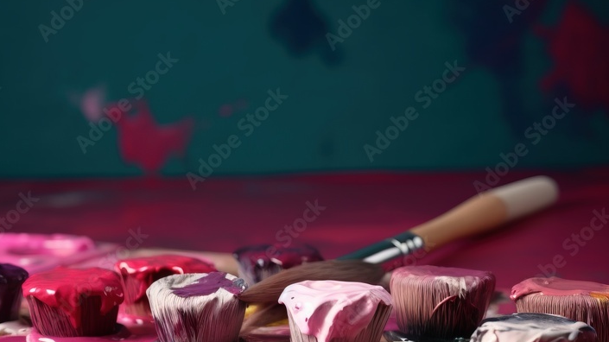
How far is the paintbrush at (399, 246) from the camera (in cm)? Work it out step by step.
Edge pixels: (253, 306), (557, 188)
Physical size across the line of sight ~ 13.0 cm
Size in the image = sqrt((557 - 253)**2 + (306 - 188)**2) = 326 px
Focal length ~ 2070 px
Depth = focal length * physical size / size in the image = 2070 * 13.0 / 326 = 82.5 cm
